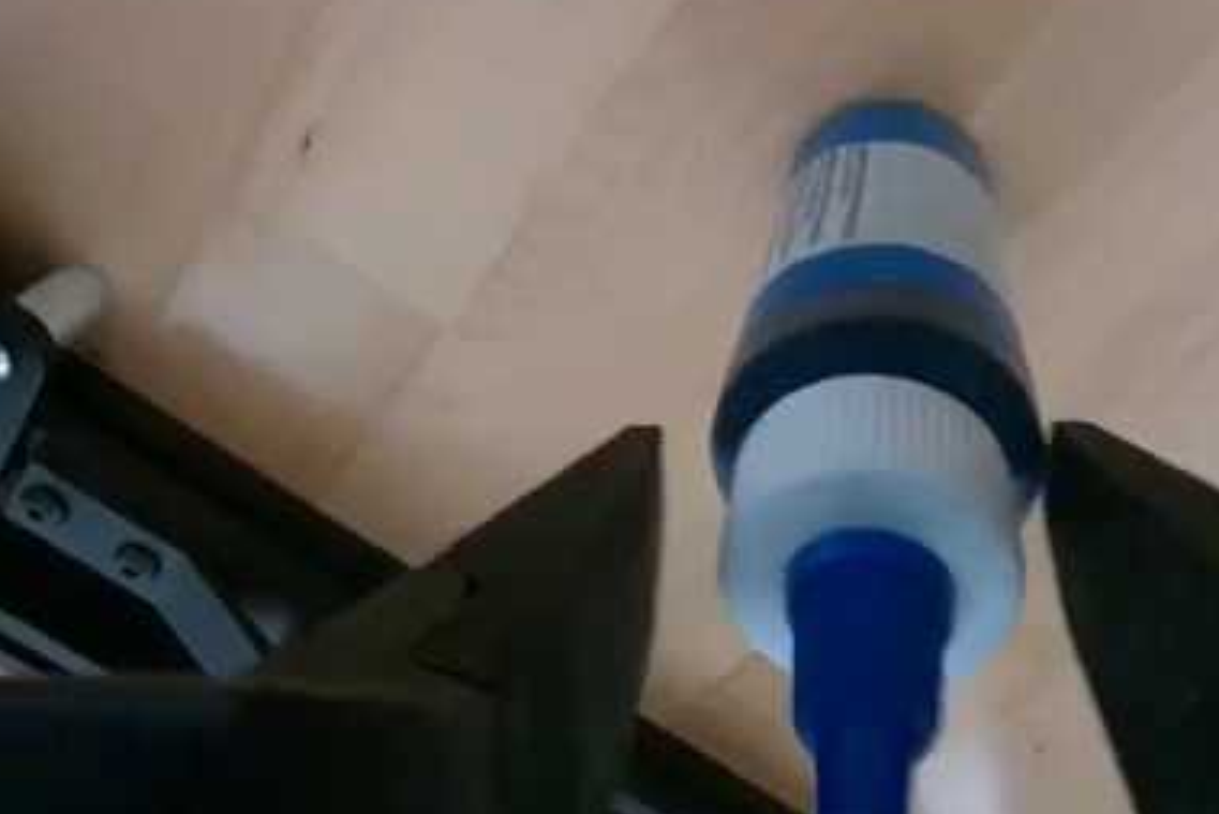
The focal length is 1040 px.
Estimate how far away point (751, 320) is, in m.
0.119
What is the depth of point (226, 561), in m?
0.211
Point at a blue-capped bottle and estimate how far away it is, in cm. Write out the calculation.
Pixel: (879, 442)
Edge pixels: (722, 487), (1039, 466)
Size in pixels = sqrt((1039 - 722)^2 + (487 - 466)^2) = 318 px
Real size ≈ 3.1 cm
Distance from the camera = focal length * real size / size in pixels = 1040 * 3.1 / 318 = 10.1 cm
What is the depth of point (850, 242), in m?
0.120
